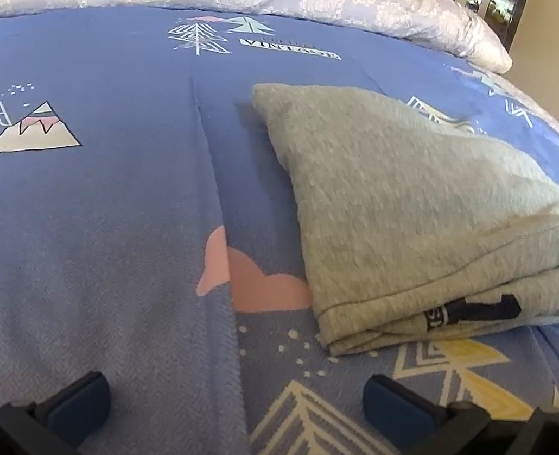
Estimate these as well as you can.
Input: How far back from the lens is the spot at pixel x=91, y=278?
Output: About 17.9 cm from the camera.
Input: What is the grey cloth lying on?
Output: It is lying on a blue patterned bedspread.
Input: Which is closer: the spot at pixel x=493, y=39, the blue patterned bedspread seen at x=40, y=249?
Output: The blue patterned bedspread seen at x=40, y=249 is nearer.
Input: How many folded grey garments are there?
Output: There is one folded grey garment.
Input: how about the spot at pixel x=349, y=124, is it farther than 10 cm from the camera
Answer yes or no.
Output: yes
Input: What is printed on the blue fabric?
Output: It has mountains, trees and pink cloud-like shapes printed on it.
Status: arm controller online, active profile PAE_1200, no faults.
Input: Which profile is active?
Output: PAE_1200
